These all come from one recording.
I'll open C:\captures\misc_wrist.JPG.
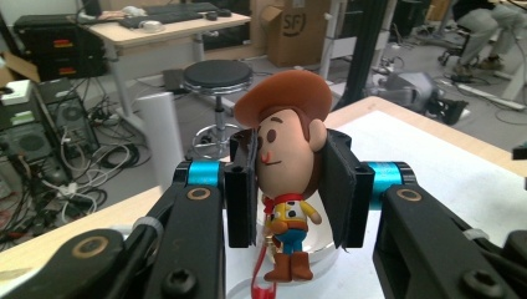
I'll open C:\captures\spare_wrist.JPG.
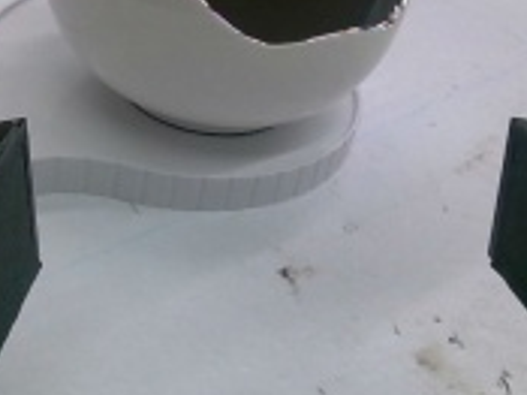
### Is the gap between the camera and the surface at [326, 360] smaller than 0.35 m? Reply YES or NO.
YES

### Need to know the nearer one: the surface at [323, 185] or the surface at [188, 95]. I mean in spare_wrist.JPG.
the surface at [188, 95]

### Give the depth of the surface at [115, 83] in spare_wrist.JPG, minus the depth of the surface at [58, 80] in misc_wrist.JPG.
-1.27 m

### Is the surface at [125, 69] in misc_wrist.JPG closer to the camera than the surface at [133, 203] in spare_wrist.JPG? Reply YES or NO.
NO

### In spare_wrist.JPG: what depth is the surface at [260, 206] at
0.25 m

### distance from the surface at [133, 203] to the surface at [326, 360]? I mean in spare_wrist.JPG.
0.09 m

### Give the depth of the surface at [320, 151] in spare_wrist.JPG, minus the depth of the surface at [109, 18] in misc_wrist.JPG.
-1.11 m

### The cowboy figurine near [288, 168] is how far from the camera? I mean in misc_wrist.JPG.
0.10 m

